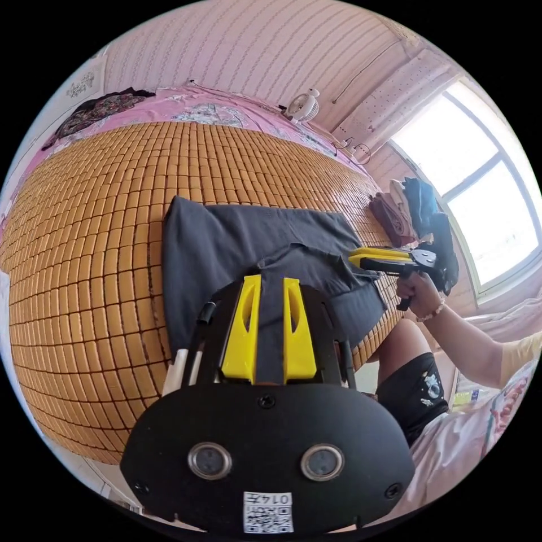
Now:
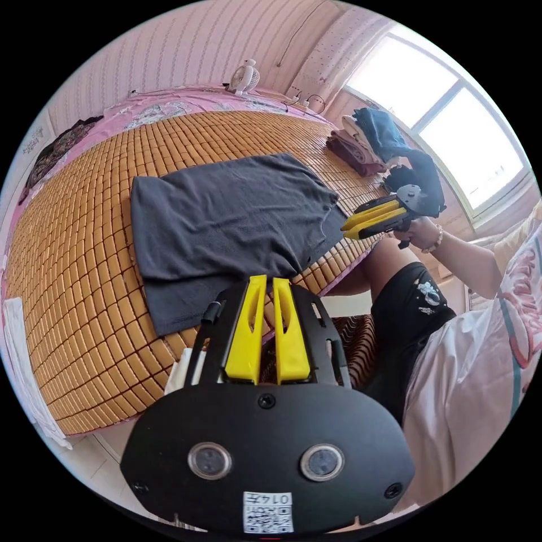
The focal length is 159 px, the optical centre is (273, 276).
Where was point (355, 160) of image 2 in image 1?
[394, 230]
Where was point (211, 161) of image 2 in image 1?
[266, 201]
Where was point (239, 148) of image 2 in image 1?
[295, 192]
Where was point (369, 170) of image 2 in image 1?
[403, 242]
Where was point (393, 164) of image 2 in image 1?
[424, 240]
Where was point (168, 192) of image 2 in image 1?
[216, 235]
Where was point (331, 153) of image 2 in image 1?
[372, 216]
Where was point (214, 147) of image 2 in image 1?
[270, 183]
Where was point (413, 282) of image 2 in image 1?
[422, 374]
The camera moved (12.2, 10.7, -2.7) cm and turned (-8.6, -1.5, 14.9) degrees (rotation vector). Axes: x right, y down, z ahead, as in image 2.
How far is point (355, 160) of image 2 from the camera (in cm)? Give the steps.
Same point in image 1: (394, 230)
Lens distortion: too large to triangulate
Depth by eye ≈ 63.2 cm
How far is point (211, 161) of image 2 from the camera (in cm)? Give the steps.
Same point in image 1: (266, 201)
Lens distortion: too large to triangulate
Depth by eye ≈ 37.6 cm
